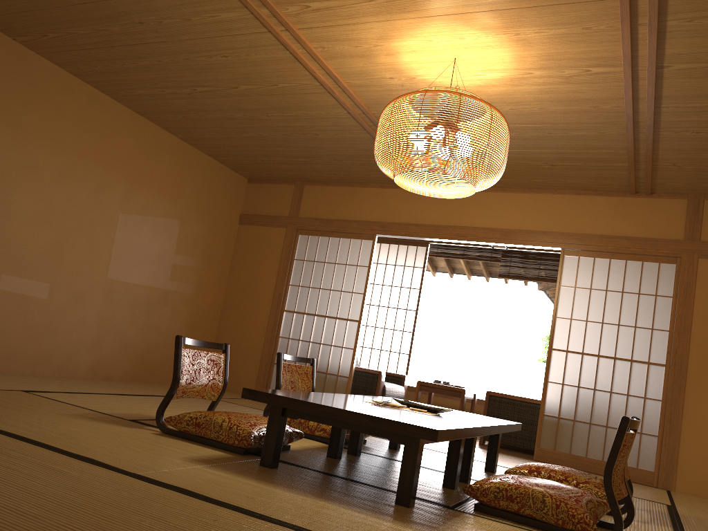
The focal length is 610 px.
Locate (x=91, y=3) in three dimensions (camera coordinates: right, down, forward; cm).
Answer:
(-167, -174, 389)

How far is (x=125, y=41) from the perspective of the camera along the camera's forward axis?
4.33m

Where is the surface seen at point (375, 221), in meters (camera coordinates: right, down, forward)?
(0.23, -0.60, 6.54)

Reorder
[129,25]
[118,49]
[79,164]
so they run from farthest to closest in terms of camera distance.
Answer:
1. [79,164]
2. [118,49]
3. [129,25]

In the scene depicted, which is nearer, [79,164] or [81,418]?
[81,418]

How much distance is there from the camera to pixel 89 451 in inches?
103

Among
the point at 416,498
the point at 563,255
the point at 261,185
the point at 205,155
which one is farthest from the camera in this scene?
the point at 261,185

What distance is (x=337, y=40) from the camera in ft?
12.5

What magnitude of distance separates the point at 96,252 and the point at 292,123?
6.93ft

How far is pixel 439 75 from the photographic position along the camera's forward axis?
401 cm

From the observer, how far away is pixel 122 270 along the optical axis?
228 inches

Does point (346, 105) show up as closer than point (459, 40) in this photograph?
No

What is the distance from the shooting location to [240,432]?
3.17m

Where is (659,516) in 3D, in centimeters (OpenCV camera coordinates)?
(178, 139, 357)

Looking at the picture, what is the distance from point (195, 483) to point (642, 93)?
339 centimetres

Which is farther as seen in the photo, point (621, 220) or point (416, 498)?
point (621, 220)

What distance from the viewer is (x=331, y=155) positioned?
599 cm

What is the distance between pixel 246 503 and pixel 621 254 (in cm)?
442

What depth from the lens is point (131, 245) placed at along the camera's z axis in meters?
5.86

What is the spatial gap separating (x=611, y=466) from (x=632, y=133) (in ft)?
8.69

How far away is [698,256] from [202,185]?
488cm

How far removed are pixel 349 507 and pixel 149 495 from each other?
776mm

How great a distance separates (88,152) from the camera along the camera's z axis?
5.33m
